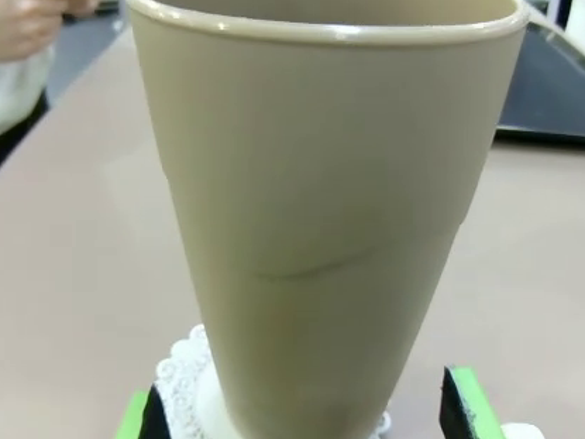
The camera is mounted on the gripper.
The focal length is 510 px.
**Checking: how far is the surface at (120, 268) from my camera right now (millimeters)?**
Depth: 257 mm.

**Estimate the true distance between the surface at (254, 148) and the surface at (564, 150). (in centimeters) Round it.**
Around 36 cm.

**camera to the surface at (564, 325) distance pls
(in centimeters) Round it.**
23 cm.

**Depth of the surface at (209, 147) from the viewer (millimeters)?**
Roughly 90 mm from the viewpoint.

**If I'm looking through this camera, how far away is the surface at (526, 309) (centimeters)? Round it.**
About 24 cm.

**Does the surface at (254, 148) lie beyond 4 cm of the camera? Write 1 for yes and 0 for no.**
1

